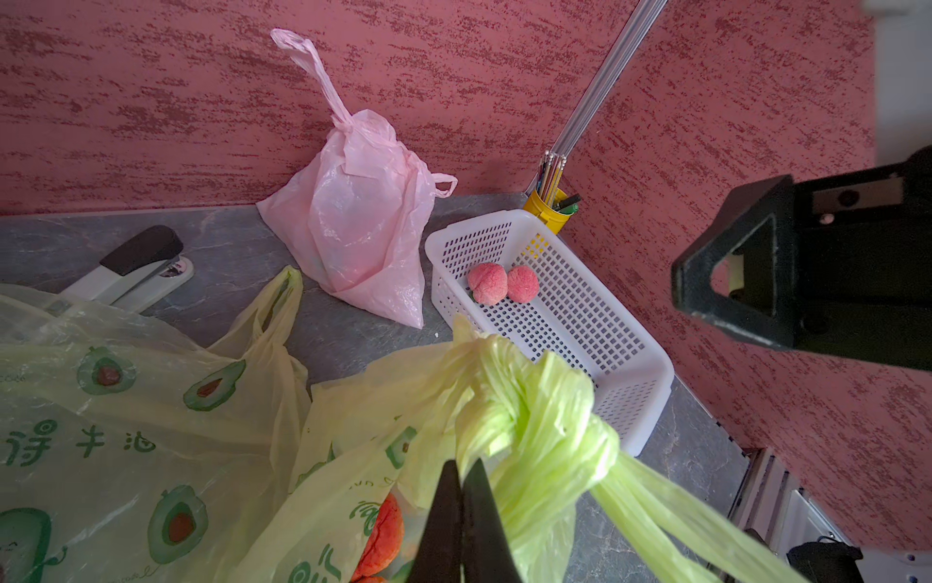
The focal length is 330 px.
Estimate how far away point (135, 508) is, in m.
0.255
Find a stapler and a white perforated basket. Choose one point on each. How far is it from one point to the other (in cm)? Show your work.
Stapler: pixel (137, 263), depth ~ 32.5 cm
White perforated basket: pixel (650, 364), depth ~ 50.4 cm
Difference in the image plane ~ 62.7 cm
Depth difference = 50.4 - 32.5 = 17.9 cm
Total distance = sqrt(difference in the image plane**2 + depth difference**2) = sqrt(62.7**2 + 17.9**2) = 65.2 cm
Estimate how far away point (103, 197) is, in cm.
40.2
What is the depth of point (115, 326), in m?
0.296
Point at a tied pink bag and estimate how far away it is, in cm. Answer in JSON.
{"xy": [353, 227], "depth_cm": 39.5}
